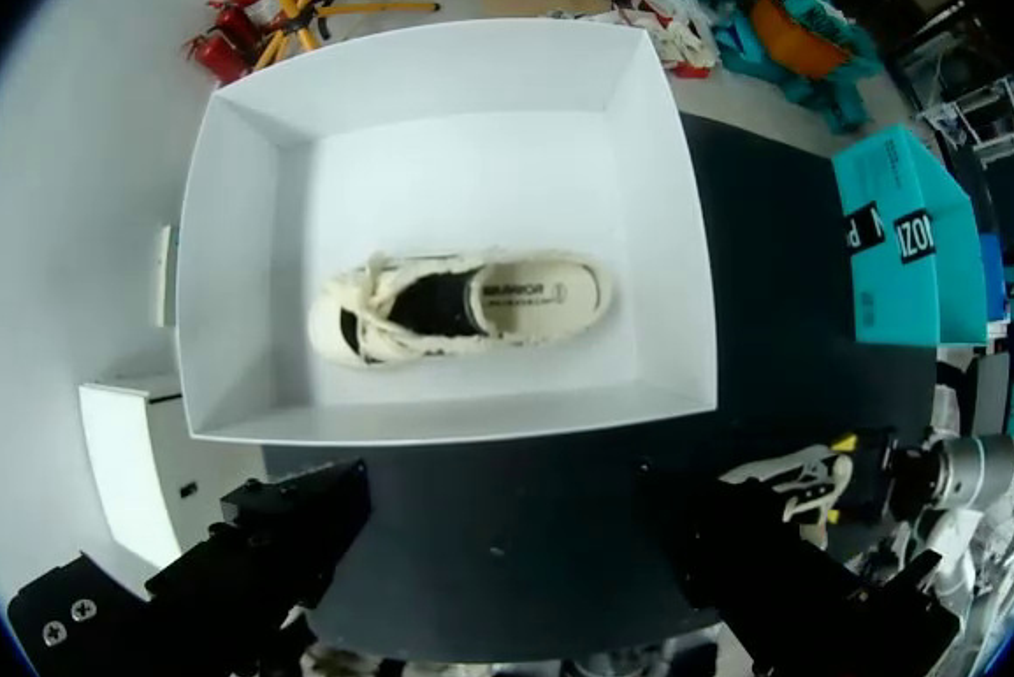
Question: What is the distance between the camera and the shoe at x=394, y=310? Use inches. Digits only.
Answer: 11.2

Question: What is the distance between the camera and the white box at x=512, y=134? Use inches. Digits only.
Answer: 13.4

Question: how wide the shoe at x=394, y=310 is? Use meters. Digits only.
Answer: 0.068

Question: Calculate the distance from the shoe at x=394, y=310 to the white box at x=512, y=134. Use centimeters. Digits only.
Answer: 21.6

